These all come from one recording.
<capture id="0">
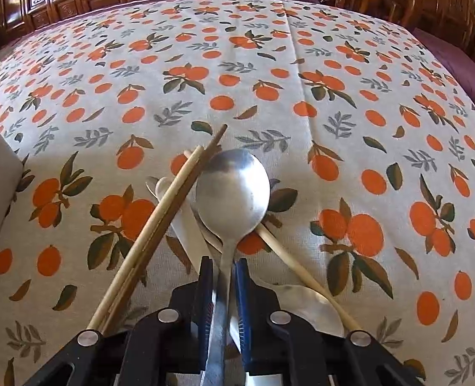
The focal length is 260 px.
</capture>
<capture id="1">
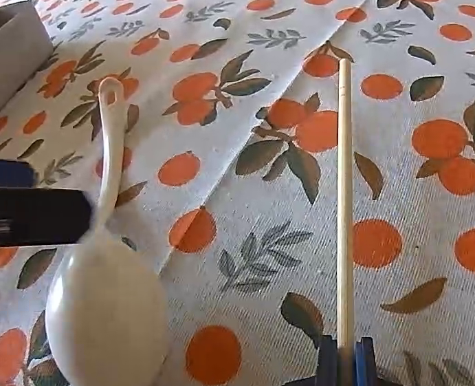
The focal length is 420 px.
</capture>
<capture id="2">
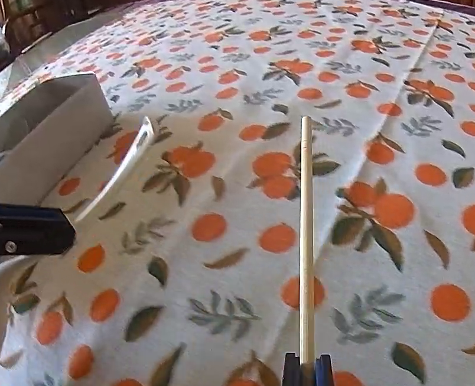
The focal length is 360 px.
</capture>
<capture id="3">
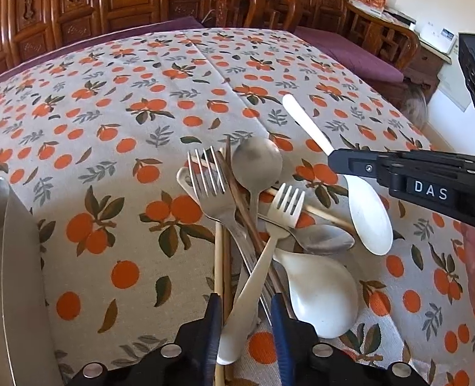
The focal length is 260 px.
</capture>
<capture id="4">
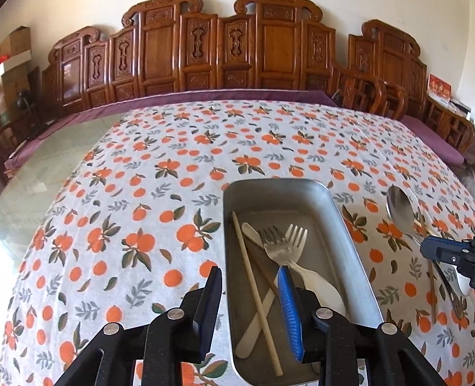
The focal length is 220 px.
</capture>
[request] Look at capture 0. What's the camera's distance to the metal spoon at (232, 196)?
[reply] Estimated at 14 centimetres.
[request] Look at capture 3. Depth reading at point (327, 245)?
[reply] Roughly 19 centimetres.
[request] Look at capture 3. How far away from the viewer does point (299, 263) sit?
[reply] Its depth is about 16 centimetres.
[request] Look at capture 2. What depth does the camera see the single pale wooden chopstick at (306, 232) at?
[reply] It's 16 centimetres away.
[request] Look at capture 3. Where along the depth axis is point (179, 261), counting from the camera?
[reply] It's roughly 17 centimetres from the lens.
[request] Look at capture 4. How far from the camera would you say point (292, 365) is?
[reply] It's about 14 centimetres away.
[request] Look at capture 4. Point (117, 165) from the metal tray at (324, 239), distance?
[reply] About 39 centimetres, straight-line.
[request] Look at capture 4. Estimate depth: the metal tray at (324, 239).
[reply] The metal tray at (324, 239) sits about 25 centimetres away.
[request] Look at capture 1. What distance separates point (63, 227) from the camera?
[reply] Maybe 14 centimetres.
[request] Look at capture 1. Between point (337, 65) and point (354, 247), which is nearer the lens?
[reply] Should be point (354, 247).
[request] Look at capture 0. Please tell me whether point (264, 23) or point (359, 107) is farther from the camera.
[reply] Point (264, 23).
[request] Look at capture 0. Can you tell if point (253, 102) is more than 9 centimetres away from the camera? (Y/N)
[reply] Y
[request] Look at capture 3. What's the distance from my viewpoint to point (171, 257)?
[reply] Close to 17 centimetres.
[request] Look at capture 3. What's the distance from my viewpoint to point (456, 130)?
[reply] 122 centimetres, roughly.
